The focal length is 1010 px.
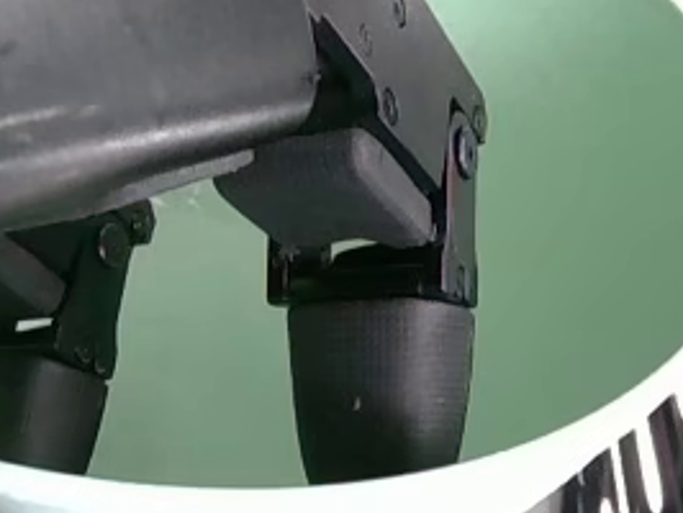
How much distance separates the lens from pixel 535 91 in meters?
0.23

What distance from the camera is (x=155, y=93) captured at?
8.2cm

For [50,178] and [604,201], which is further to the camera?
[604,201]

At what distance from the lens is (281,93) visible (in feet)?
0.31

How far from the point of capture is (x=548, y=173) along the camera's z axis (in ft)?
0.74

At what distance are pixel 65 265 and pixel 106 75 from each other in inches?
2.74

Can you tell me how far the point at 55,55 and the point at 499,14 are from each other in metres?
0.18

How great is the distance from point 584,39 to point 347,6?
4.97 inches

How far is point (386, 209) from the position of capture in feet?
0.40

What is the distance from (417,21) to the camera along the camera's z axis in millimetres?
127

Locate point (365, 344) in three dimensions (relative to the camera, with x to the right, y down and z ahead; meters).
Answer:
(0.003, 0.012, 0.136)

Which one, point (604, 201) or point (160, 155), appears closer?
point (160, 155)

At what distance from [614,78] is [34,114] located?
0.543 feet

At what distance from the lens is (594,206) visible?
0.695 feet

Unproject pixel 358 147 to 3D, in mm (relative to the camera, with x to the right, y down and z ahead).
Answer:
(2, -12, 115)

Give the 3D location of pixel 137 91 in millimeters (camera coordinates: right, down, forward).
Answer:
(-16, -13, 81)

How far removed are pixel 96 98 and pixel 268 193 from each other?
0.05 m

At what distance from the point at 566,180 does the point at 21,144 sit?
163 mm

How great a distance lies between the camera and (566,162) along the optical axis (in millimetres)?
222

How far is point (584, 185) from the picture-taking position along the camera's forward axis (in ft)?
0.71
